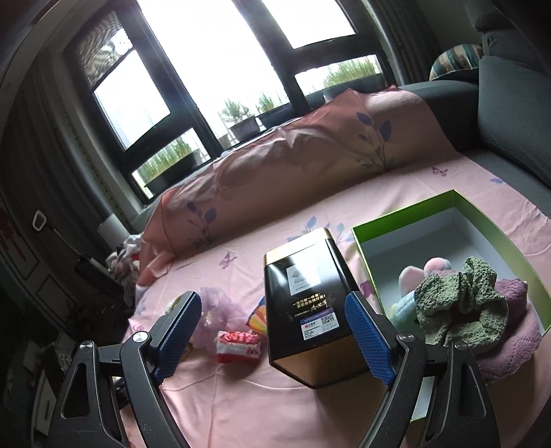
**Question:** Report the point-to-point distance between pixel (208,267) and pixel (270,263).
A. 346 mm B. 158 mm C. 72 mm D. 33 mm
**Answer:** A

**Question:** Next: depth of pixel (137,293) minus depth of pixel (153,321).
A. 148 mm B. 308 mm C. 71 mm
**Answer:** A

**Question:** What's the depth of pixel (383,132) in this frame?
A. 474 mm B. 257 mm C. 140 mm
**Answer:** A

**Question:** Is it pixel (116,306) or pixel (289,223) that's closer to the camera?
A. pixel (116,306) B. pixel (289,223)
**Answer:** B

